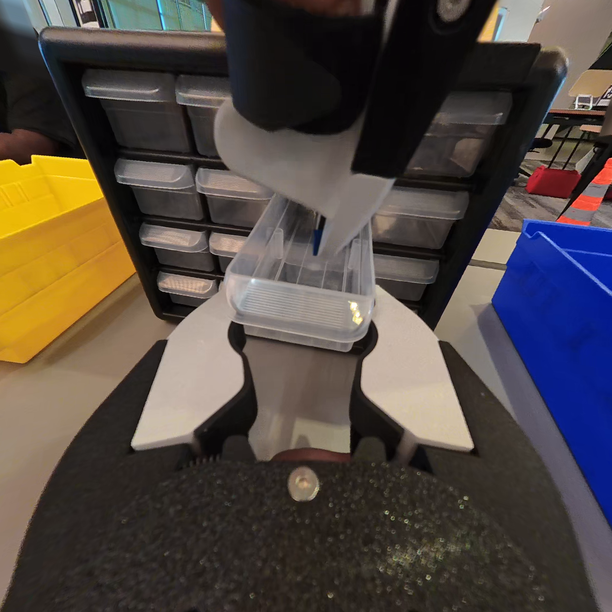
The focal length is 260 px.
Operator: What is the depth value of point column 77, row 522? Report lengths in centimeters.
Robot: Estimated at 4.7 cm.
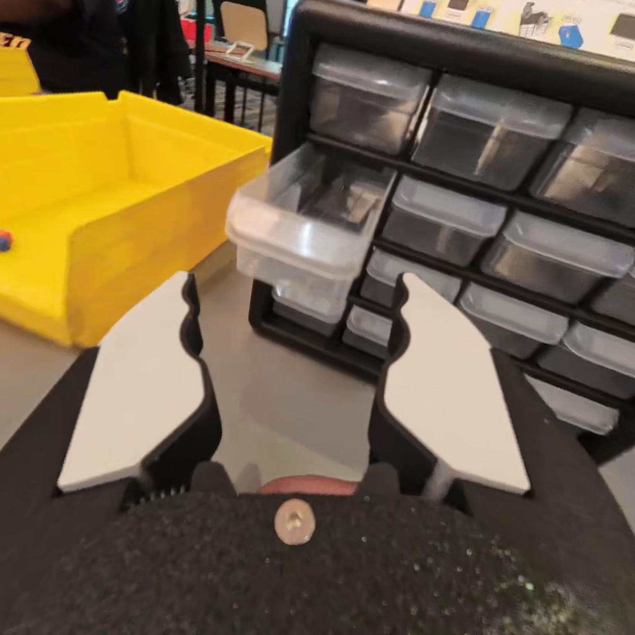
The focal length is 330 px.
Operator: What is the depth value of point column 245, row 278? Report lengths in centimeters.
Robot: Estimated at 32.8 cm.
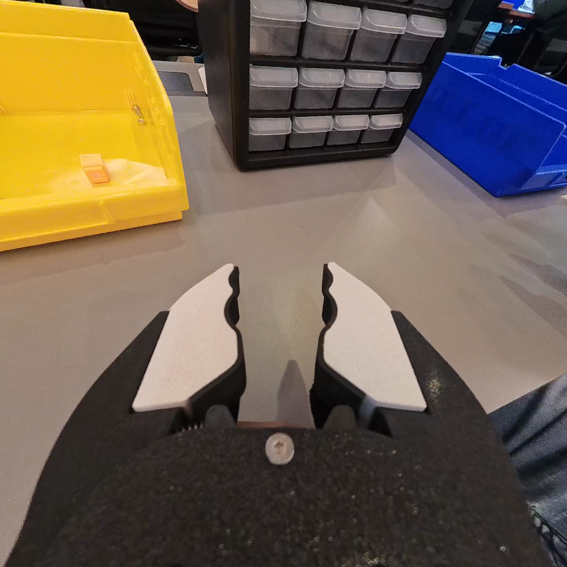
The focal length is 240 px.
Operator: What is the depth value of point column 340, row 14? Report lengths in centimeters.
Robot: Estimated at 22.5 cm.
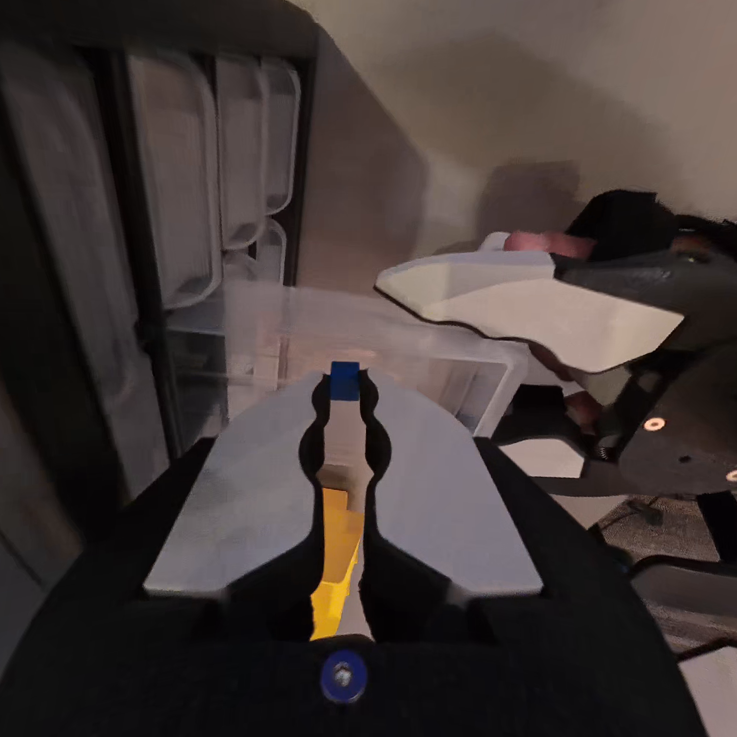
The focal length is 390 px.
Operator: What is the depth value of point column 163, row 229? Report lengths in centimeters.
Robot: Estimated at 9.6 cm.
